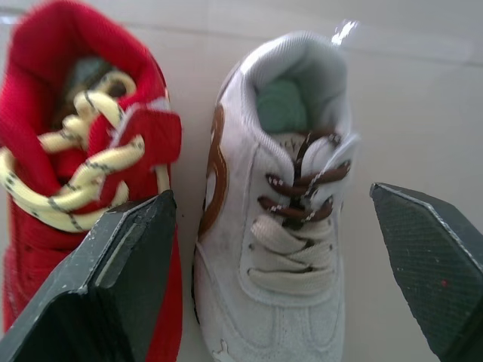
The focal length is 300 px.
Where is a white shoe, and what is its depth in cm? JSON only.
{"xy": [269, 271], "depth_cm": 12.7}
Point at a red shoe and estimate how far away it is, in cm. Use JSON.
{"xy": [101, 158], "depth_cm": 9.6}
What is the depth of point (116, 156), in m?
0.097
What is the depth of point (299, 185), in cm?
12.3
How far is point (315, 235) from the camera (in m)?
0.125
